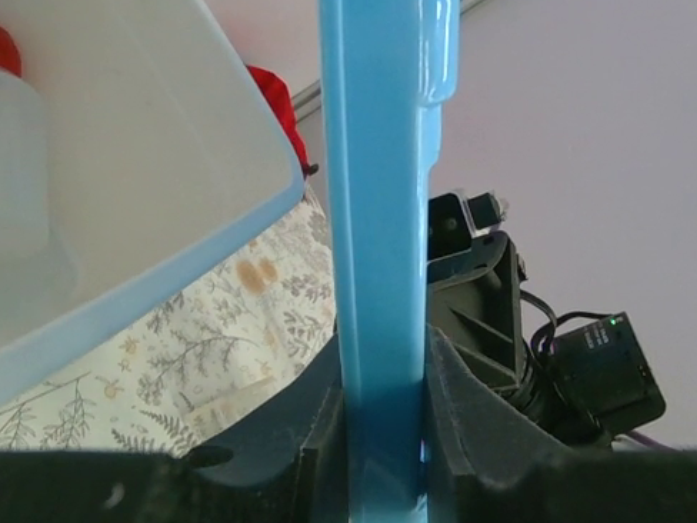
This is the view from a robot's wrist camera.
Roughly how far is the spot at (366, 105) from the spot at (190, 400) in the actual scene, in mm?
441
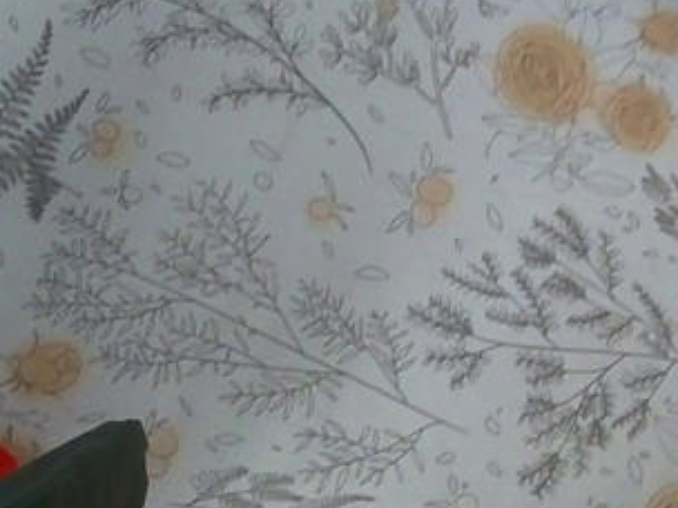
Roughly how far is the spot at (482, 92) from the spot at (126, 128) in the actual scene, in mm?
131
